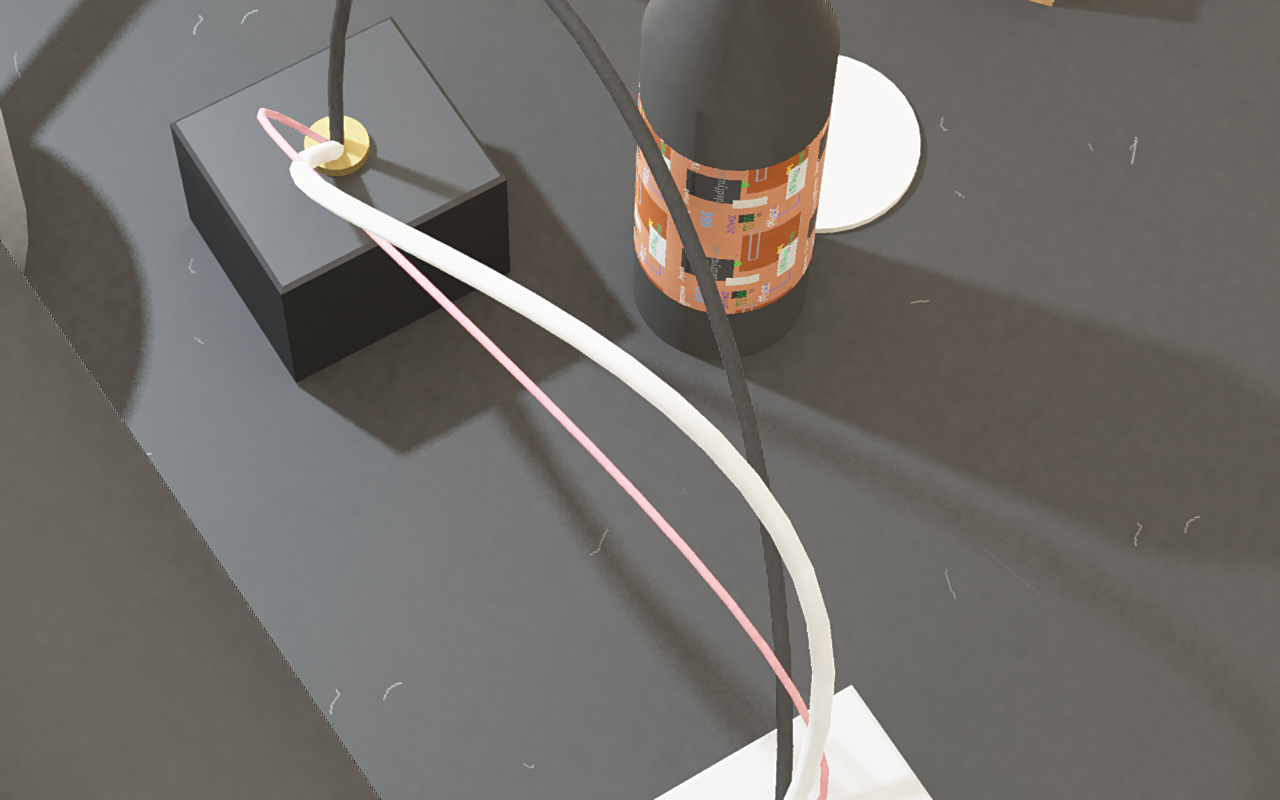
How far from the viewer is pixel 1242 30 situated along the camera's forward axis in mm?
1377

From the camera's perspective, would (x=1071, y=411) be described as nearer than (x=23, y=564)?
No

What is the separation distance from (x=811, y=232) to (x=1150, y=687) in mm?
231

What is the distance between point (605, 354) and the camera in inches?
38.07

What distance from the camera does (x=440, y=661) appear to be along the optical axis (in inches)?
48.08

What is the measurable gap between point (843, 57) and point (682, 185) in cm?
21.0

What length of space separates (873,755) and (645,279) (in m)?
0.24

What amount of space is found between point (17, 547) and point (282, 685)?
0.07 meters

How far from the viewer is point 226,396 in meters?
1.28

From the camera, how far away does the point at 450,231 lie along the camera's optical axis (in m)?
1.25

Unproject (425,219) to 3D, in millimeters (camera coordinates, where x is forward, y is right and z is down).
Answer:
(1230, -88, -74)

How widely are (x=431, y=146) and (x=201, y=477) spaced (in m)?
0.17

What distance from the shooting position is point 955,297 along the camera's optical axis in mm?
1307

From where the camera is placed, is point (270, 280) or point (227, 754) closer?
point (227, 754)

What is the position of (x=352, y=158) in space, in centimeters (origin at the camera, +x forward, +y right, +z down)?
(123.6, -11.8, -9.9)

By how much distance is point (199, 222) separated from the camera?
1.30 metres

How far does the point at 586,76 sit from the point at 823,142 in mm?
206

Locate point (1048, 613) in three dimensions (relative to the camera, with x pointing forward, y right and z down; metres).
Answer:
(1.237, 0.168, 0.088)

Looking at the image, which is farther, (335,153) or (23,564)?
(335,153)

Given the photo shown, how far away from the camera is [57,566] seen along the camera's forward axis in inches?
24.40

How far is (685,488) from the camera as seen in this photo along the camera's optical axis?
4.135 ft
